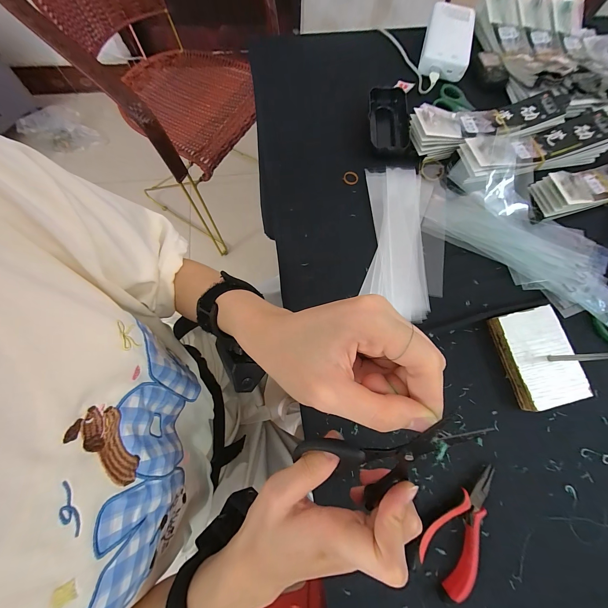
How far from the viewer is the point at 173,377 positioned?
0.25 meters

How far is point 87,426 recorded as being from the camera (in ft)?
0.55

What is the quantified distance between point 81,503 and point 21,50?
1858mm

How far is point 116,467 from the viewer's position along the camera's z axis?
178 millimetres

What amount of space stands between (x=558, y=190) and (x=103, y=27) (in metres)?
1.11

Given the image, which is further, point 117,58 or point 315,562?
point 117,58

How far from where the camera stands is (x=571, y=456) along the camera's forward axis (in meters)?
0.27

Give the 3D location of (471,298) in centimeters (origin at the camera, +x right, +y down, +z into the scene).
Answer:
(20.0, -0.6, 31.2)

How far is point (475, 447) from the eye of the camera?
0.27 meters

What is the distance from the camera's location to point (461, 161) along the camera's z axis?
32.7cm

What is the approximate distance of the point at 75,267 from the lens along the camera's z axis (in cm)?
19.3

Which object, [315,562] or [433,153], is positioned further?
[433,153]

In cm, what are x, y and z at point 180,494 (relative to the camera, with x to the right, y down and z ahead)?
(-11.6, 17.8, 24.4)

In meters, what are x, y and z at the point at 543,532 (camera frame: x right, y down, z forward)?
(0.228, 0.218, 0.249)

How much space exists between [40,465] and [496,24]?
0.74 metres

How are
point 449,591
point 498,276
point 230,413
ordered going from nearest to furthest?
point 449,591 → point 498,276 → point 230,413

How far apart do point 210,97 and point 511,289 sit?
0.96m

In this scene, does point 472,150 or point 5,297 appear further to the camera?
point 472,150

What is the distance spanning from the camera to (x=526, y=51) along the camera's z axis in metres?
0.41

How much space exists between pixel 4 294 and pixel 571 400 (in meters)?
0.47

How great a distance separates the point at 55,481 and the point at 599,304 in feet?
1.70

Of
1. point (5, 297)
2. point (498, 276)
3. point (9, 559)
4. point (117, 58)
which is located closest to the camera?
point (9, 559)

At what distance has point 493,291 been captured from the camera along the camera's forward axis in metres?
0.32
